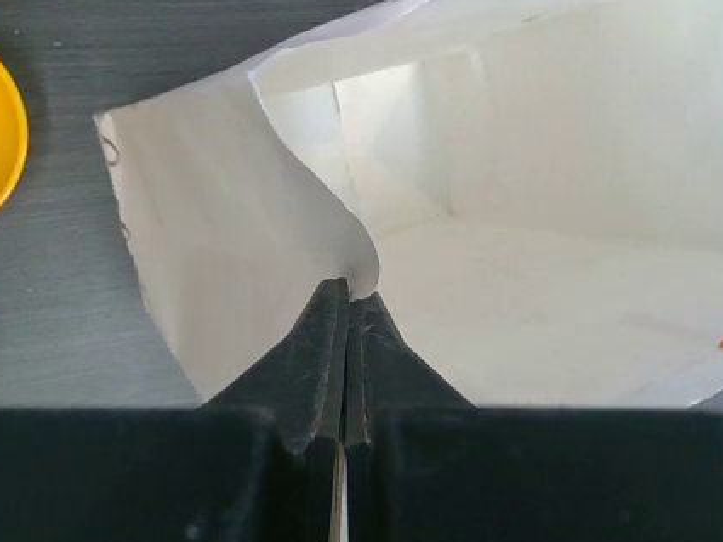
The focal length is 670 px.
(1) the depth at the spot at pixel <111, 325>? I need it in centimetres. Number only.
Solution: 39.7
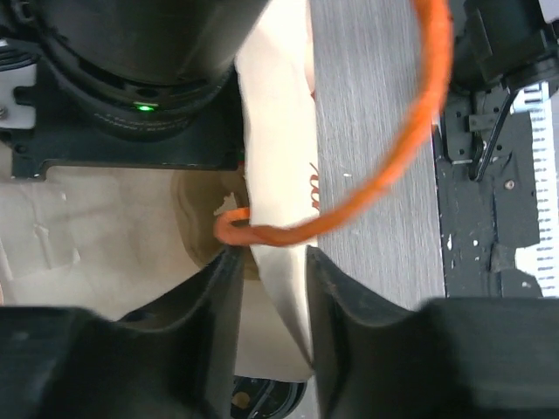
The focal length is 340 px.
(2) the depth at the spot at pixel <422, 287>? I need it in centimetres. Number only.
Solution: 38.4
